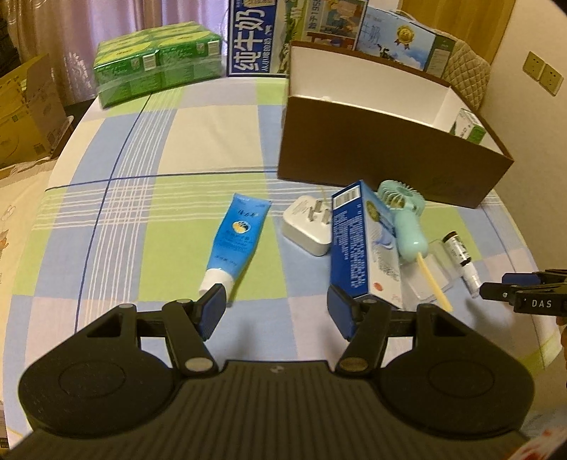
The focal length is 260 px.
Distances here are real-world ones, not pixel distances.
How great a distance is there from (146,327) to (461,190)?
41.4 centimetres

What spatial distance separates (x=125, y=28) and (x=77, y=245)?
1.43 meters

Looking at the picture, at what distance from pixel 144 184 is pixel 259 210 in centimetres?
15.6

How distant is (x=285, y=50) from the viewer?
1.531 ft

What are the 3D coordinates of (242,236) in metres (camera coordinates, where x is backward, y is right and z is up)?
(-0.273, -0.036, -0.011)

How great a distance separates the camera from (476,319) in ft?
0.80

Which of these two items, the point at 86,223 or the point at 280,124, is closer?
the point at 86,223

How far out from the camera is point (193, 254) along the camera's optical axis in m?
0.27

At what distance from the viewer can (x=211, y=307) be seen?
11.0 cm

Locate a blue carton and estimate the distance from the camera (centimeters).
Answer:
(361,244), 21.3 centimeters

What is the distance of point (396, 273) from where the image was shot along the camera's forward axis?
229 millimetres

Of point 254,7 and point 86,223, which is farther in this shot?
point 254,7

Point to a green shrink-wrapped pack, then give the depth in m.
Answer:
[160, 64], 0.399 m

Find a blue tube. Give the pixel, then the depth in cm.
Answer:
(238, 238), 27.0 cm

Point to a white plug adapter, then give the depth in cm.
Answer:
[307,225], 26.8 cm

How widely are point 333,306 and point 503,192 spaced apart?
1046mm

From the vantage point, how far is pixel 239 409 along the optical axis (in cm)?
4.5

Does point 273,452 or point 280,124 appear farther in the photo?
point 280,124

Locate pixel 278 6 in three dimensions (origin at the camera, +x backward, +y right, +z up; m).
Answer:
(-0.378, 0.001, 0.422)

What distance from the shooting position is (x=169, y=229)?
0.28 meters

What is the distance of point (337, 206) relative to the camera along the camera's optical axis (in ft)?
0.85
